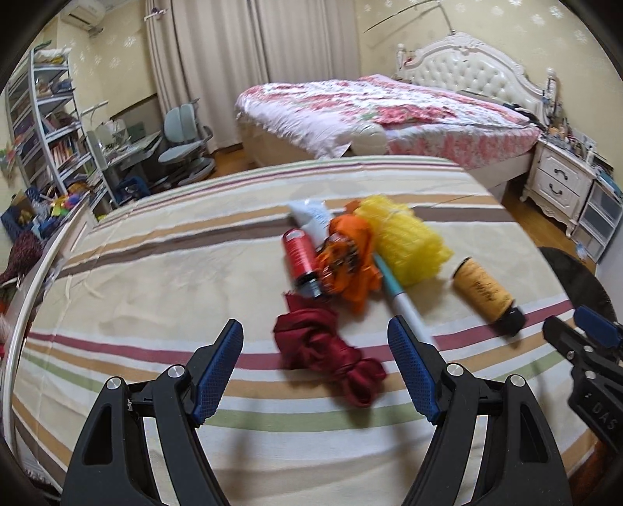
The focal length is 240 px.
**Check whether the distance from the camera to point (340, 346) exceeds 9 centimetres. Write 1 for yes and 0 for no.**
1

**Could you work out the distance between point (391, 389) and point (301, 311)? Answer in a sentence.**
Between point (391, 389) and point (301, 311), the distance is 7.2 centimetres.

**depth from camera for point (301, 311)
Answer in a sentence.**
Along the camera's viewing axis, point (301, 311) is 13.7 centimetres out.

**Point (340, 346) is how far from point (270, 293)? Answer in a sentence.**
Taking depth into account, point (270, 293) and point (340, 346) are 8.1 centimetres apart.

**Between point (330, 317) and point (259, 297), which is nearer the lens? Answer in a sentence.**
Depth-wise, of point (259, 297) and point (330, 317), the nearer is point (330, 317).

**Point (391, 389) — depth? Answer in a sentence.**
In camera coordinates, point (391, 389) has a depth of 12.2 centimetres.

